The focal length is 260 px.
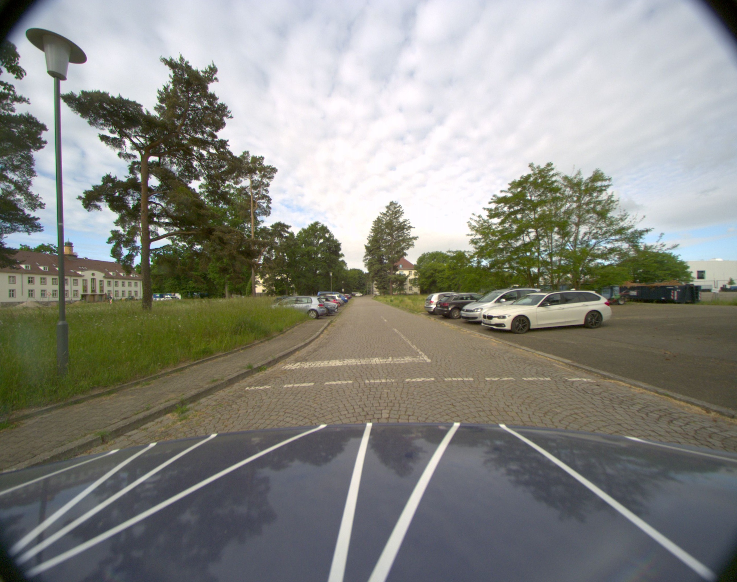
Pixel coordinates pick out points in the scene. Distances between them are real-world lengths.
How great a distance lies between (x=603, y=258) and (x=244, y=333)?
21.7 m

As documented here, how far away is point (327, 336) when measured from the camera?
10.7m

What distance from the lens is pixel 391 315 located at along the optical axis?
61.2ft

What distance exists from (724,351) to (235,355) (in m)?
12.2

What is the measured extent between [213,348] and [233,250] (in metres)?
9.78

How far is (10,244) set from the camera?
34650 mm

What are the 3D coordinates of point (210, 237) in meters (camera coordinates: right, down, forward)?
(-9.98, -3.55, 16.20)

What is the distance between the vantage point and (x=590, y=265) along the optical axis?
1918 cm

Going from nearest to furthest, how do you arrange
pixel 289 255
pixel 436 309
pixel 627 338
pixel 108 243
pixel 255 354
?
pixel 255 354, pixel 627 338, pixel 436 309, pixel 108 243, pixel 289 255

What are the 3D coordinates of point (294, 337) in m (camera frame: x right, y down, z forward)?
(-2.90, 1.65, 9.89)

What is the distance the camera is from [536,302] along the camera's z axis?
35.5ft

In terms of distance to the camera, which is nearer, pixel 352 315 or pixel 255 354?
pixel 255 354

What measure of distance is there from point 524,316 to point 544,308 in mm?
838

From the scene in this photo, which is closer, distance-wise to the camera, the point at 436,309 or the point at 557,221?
the point at 436,309

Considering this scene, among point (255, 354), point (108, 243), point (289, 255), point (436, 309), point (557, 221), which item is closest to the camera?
point (255, 354)

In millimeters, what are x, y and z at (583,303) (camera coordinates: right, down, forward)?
(7822, 366, 9470)

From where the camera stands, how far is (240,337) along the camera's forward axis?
7.79m

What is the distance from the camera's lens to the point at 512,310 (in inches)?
383

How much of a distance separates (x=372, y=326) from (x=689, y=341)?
10.6 meters

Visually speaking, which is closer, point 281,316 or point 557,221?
point 281,316

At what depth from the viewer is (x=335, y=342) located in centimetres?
929

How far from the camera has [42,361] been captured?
173 inches

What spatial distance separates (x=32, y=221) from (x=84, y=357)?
2046 inches
